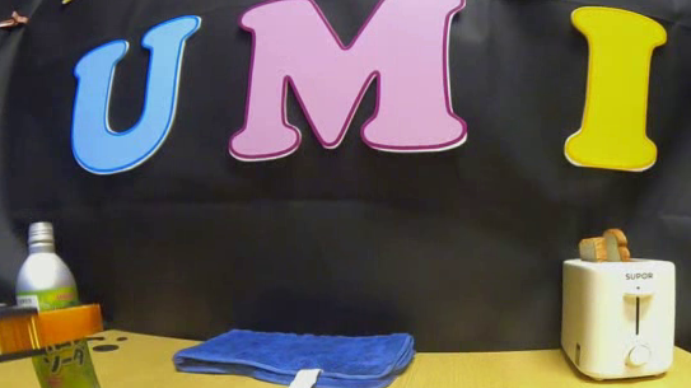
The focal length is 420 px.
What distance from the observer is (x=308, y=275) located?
2.177 ft

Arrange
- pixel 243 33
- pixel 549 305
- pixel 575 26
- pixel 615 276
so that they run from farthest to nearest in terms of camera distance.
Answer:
pixel 243 33 → pixel 549 305 → pixel 575 26 → pixel 615 276

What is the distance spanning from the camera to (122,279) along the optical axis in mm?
751

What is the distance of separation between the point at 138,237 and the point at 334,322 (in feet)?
1.41

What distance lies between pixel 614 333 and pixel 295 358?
0.45m

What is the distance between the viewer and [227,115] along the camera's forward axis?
2.177 ft

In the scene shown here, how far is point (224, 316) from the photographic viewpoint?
70.9 centimetres

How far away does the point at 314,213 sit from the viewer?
2.135 feet

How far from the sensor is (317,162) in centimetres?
64.1

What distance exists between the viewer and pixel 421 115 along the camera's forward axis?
596mm

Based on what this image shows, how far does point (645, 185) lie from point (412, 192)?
14.96 inches

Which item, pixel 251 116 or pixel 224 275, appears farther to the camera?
pixel 224 275

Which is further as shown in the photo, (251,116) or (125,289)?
(125,289)

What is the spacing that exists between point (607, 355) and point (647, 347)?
5.1cm

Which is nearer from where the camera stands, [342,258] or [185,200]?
[342,258]

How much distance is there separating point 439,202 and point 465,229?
62 millimetres

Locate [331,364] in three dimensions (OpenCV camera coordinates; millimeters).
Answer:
(-30, 262, 520)

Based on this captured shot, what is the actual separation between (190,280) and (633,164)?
797mm

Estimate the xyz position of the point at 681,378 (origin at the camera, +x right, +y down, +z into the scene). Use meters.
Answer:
(0.403, 0.250, 0.323)

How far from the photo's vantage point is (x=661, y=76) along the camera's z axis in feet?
1.57

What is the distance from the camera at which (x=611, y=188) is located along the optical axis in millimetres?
544

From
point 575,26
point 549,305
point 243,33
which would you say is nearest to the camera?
point 575,26

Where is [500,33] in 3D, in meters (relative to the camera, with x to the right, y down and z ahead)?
(0.219, -0.295, 0.563)
